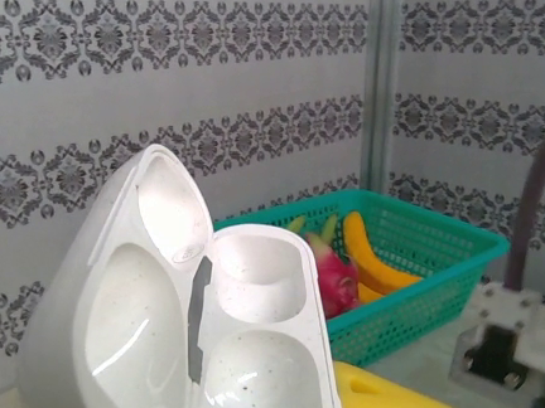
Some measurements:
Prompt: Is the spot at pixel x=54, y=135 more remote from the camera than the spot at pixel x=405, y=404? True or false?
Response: true

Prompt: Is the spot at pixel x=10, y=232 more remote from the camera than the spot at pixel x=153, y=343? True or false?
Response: true

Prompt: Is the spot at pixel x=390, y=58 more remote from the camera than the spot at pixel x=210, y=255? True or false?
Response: true

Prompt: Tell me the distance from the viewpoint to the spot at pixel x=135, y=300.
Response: 64 mm

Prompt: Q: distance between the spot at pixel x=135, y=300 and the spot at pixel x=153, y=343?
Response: 6 mm

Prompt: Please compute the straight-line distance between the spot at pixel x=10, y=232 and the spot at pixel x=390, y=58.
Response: 603 mm

